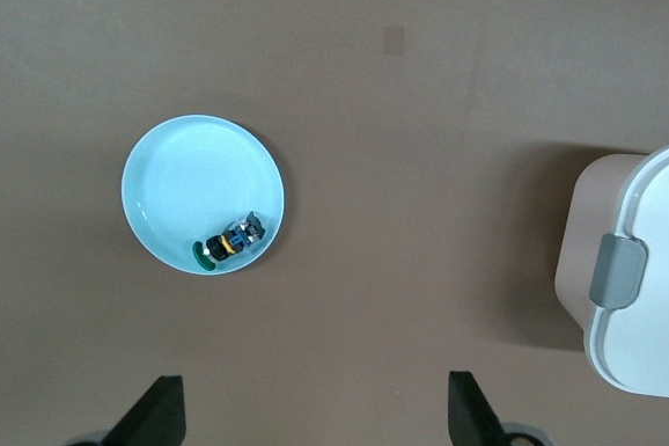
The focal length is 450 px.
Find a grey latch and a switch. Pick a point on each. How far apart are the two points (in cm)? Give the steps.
Grey latch: pixel (618, 270), depth: about 37.8 cm
Switch: pixel (230, 243), depth: about 50.0 cm
Offset in the image plane: about 36.0 cm
Depth offset = 50.0 - 37.8 = 12.2 cm
Straight-line distance = sqrt(offset in the image plane^2 + depth offset^2) = sqrt(36.0^2 + 12.2^2) = 38.0 cm
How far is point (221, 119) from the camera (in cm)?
48.9
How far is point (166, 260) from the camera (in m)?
0.523
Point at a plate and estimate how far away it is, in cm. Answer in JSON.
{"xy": [183, 177], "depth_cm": 52.1}
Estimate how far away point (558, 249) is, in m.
0.539
